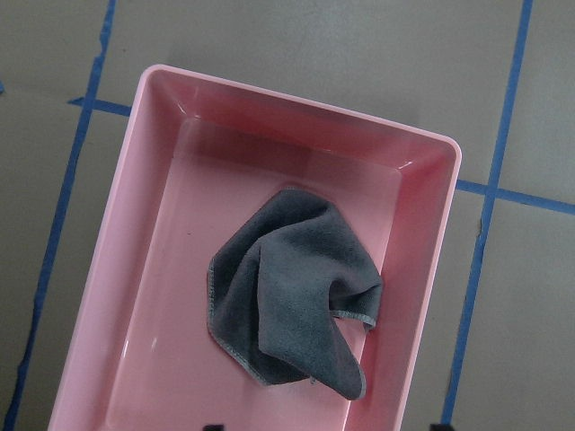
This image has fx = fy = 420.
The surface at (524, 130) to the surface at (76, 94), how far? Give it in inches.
17.5 inches
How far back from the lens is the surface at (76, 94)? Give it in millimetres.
400 millimetres
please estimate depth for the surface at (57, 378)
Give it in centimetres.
39.1 centimetres
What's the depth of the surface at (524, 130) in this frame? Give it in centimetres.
42.0 centimetres
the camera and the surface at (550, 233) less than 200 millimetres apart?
no
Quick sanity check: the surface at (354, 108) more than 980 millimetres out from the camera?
no
